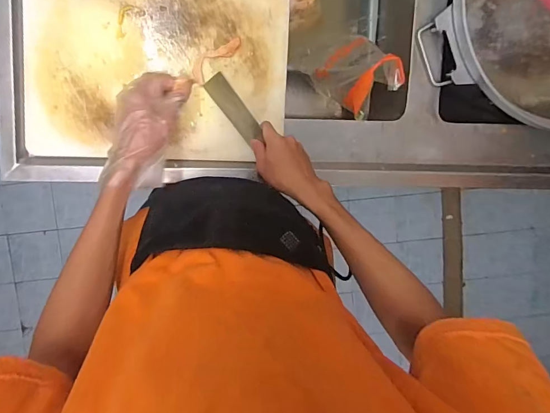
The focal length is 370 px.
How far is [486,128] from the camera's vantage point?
29.71 inches

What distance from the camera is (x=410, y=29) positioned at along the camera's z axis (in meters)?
0.702

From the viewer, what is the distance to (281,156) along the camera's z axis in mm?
571

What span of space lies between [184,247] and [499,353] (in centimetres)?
33.3

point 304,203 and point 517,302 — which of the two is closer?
point 304,203

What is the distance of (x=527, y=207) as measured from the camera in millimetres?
1744

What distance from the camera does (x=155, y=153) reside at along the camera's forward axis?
1.569 feet

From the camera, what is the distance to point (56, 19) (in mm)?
538

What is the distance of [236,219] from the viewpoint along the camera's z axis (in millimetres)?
498

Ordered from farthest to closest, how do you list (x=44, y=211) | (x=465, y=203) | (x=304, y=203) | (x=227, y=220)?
(x=465, y=203)
(x=44, y=211)
(x=304, y=203)
(x=227, y=220)

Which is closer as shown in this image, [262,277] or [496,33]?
[262,277]

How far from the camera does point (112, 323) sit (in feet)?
1.219

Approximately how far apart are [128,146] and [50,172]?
249 mm

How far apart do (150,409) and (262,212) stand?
278mm

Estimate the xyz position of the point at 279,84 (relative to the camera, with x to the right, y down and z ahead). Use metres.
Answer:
(0.005, -0.217, 0.648)

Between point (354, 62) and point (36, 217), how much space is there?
1.304 m

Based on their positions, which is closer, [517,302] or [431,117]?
[431,117]

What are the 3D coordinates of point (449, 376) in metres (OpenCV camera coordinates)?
(0.145, 0.143, 0.368)

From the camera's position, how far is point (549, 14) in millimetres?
778

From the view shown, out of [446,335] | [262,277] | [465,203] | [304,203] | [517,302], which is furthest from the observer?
[517,302]

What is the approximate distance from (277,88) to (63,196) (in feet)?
3.671

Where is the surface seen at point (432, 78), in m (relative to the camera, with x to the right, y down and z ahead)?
(0.281, -0.237, 0.706)

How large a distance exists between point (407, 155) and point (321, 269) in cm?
35.3
